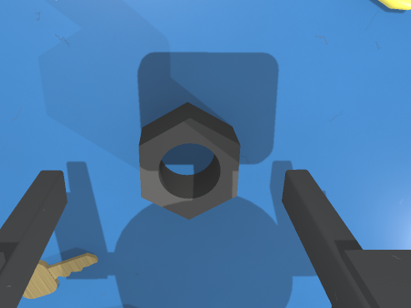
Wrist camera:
The nut @ (193, 186) is how far from the camera? Give it in inches.
6.4
Which is the more faraway one, the spot at pixel (327, 139) or the spot at pixel (337, 7)?
spot at pixel (327, 139)
Compute the depth of the key @ (51, 273) in camera coordinates. Give it in inches.
7.3
camera to the spot at pixel (206, 19) distance pls
Give it in inches.
5.7
Say whether the spot at pixel (120, 15) sits closer to the lens than the spot at pixel (336, 193) does.
yes
